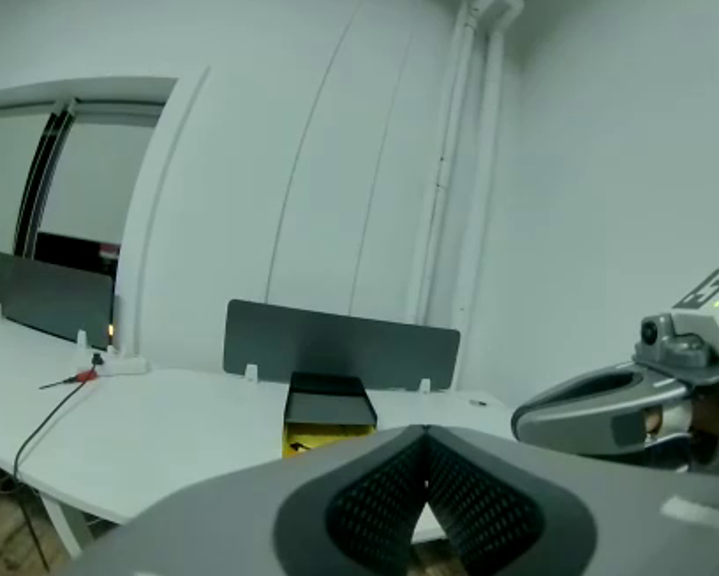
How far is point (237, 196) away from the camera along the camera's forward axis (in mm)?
936

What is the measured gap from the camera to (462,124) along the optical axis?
3.522 feet

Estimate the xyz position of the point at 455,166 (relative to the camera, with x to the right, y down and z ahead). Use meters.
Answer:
(0.406, -0.549, 1.068)

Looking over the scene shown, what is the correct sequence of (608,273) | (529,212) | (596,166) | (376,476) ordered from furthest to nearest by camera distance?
(529,212) > (596,166) > (608,273) > (376,476)

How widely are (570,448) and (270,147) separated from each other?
1.14 meters

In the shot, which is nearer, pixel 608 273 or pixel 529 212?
pixel 608 273

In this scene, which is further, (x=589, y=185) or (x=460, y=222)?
(x=460, y=222)

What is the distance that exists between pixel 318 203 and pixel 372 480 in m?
1.00

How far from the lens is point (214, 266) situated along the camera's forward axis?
0.93 m

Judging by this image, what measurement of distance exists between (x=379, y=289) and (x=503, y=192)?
0.75m

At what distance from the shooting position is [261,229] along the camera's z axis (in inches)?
37.52

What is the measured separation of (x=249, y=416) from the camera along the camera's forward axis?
62.4 centimetres

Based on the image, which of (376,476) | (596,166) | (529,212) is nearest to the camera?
(376,476)

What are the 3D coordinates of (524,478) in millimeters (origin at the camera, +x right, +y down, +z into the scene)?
(40, 50, 51)

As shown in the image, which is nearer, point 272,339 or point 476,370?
point 272,339

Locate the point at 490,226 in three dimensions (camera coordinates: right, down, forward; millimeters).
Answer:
(575, -284, 1071)

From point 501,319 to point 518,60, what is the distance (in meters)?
1.59

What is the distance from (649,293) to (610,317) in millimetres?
141

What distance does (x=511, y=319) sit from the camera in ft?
3.19

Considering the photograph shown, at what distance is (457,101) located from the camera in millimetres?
1003

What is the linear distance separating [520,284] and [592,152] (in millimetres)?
615

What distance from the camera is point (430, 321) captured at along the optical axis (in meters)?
1.05

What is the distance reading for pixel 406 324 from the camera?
0.91 meters
